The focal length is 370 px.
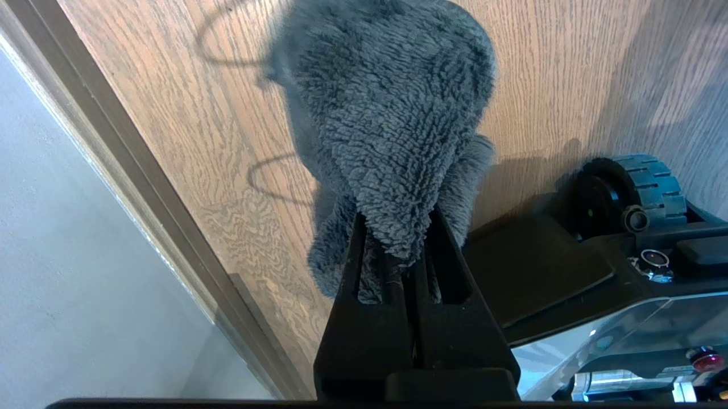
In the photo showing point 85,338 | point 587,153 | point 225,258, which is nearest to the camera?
point 85,338

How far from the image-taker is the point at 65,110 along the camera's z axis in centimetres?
35.3

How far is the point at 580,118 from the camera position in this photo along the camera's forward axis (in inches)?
18.73

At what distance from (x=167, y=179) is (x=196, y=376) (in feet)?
0.932

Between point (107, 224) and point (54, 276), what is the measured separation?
0.083 m

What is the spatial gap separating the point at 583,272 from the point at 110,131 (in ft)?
1.665

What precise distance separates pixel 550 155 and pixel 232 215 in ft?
1.500

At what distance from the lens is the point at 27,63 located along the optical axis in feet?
1.064

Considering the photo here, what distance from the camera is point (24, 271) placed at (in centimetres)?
30.3

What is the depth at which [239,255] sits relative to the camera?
59.3 centimetres

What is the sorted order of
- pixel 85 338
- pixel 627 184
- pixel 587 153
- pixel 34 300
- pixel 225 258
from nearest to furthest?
pixel 34 300 < pixel 85 338 < pixel 627 184 < pixel 587 153 < pixel 225 258

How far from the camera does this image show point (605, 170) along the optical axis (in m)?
0.468

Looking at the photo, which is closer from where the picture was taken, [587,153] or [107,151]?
[107,151]

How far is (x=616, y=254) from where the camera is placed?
1.154ft

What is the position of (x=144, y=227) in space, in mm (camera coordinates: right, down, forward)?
(-266, 19, 449)

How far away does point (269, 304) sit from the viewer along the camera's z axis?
0.676m

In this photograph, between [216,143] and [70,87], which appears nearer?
[70,87]

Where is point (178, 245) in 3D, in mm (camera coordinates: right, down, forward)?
(-249, 46, 497)

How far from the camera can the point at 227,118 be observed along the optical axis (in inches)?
17.50

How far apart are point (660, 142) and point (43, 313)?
0.729 m

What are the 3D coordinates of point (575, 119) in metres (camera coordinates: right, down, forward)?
(0.273, -0.119, 0.476)

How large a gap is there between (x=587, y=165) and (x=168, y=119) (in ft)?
1.810
